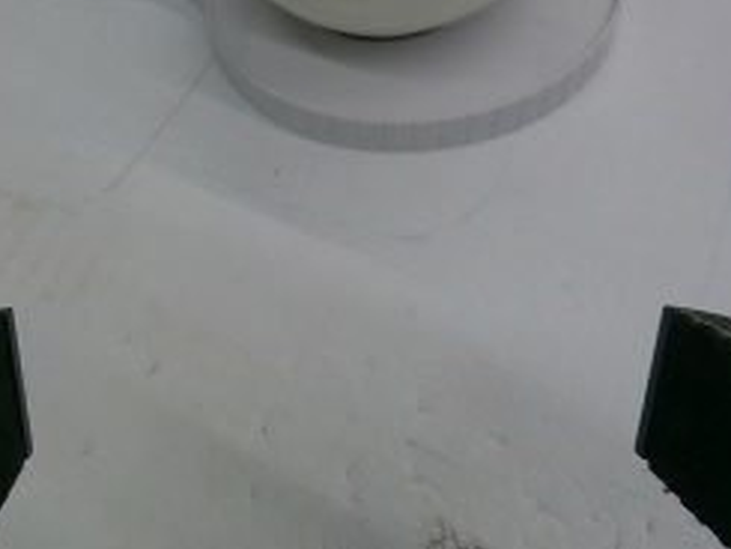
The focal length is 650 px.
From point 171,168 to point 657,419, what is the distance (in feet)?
0.656

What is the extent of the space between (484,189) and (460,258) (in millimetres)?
30

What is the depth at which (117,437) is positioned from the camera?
19.2 centimetres

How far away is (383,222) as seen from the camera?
0.234 metres

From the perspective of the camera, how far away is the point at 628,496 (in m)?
0.187

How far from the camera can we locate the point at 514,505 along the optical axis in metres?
0.185

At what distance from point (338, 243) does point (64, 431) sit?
111 mm

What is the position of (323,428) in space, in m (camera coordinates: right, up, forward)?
(-0.013, -0.047, 0.195)

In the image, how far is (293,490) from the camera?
185 mm

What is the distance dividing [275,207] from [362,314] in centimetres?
5.4

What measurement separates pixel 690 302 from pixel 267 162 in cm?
15.0

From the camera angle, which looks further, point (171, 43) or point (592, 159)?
point (171, 43)

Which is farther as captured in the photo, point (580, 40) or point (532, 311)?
point (580, 40)

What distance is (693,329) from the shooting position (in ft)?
0.299

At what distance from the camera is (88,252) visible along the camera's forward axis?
0.227 meters

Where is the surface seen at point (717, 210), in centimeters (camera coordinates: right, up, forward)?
(11.5, 2.1, 23.7)

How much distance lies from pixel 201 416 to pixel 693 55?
23.1 cm

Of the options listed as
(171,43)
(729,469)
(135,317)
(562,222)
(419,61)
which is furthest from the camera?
(171,43)

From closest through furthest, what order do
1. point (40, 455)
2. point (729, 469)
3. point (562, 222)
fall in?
point (729, 469) < point (40, 455) < point (562, 222)

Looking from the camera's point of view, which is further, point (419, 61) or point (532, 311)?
point (419, 61)

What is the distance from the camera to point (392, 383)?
0.204 meters

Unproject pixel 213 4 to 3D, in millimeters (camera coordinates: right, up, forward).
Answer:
(-66, 117, 279)

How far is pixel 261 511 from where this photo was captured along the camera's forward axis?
18.2 cm
